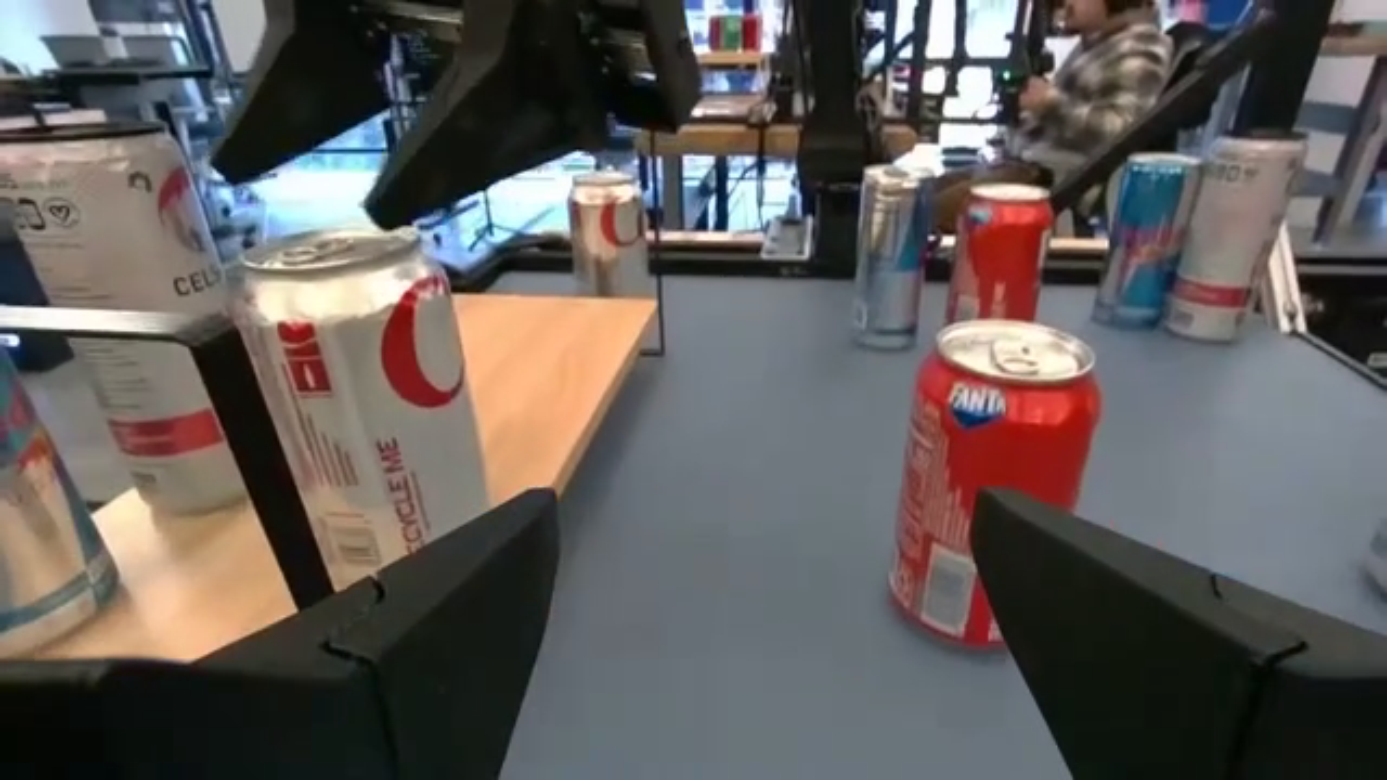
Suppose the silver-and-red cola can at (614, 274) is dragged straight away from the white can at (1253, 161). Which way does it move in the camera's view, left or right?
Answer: Left
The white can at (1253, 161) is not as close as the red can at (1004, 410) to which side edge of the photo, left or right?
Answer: Left
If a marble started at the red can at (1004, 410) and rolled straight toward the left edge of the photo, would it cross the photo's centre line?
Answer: Yes
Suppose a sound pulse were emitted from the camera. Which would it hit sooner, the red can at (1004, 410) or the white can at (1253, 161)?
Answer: The red can
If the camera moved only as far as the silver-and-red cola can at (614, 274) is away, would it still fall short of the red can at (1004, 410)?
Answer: No
